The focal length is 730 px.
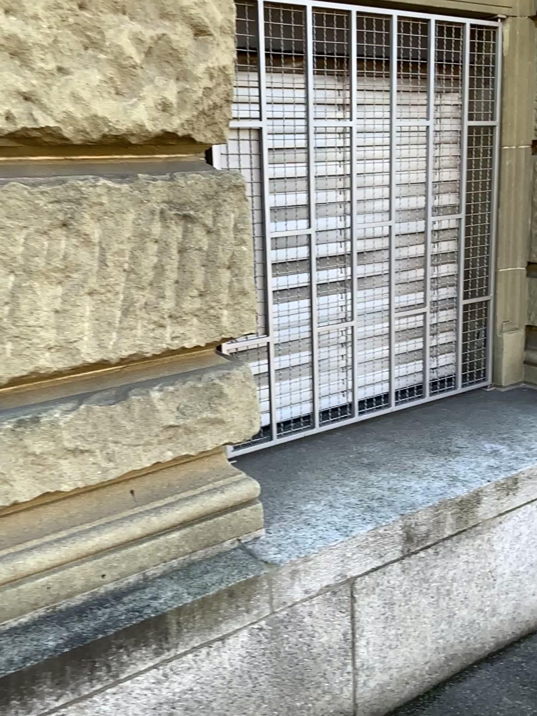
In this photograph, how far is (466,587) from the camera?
7.90 feet

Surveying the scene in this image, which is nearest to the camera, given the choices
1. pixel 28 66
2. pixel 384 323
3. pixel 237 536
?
pixel 28 66

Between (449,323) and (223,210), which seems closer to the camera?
(223,210)

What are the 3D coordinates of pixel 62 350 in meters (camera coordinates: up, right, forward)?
(0.02, -0.45, 1.59)

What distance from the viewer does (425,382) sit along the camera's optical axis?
10.4ft

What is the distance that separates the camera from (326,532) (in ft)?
6.70

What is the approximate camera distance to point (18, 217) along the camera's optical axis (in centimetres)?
148

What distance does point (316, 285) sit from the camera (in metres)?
2.78

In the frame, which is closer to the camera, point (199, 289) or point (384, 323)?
point (199, 289)

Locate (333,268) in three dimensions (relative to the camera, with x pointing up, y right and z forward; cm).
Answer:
(34, 25, 280)

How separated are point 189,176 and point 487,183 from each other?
1.78 meters

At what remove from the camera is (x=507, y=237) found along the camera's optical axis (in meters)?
3.09

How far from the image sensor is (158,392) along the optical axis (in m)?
1.75

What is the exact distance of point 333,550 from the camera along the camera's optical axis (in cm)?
201

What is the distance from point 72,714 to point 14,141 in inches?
49.8

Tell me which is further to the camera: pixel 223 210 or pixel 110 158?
pixel 223 210

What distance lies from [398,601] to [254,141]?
1.49 metres

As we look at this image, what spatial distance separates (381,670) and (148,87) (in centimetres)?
177

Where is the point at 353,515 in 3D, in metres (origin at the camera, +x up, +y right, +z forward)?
(-0.45, 0.25, 2.14)

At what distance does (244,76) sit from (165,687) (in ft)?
5.72

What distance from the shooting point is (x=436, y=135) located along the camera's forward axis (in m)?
2.92

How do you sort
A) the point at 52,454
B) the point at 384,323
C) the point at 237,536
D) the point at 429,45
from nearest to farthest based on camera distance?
the point at 52,454 → the point at 237,536 → the point at 429,45 → the point at 384,323

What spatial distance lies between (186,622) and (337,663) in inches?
22.0
